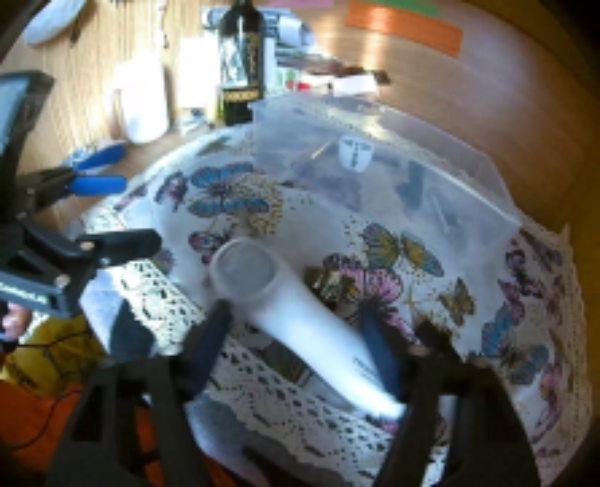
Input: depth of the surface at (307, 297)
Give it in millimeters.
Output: It's roughly 116 mm from the lens.
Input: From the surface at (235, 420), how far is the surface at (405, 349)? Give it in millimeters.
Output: Approximately 89 mm.
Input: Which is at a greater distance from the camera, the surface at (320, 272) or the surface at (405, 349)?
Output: Farther: the surface at (320, 272)
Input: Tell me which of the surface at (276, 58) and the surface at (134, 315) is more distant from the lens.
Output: The surface at (276, 58) is further.
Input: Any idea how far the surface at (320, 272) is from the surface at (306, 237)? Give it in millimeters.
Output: Estimated: 33 mm.
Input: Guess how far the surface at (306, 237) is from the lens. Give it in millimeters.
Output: It's 180 mm away.
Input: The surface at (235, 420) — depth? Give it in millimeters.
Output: It's roughly 92 mm from the lens.
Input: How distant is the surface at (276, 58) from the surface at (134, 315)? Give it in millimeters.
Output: They're about 378 mm apart.
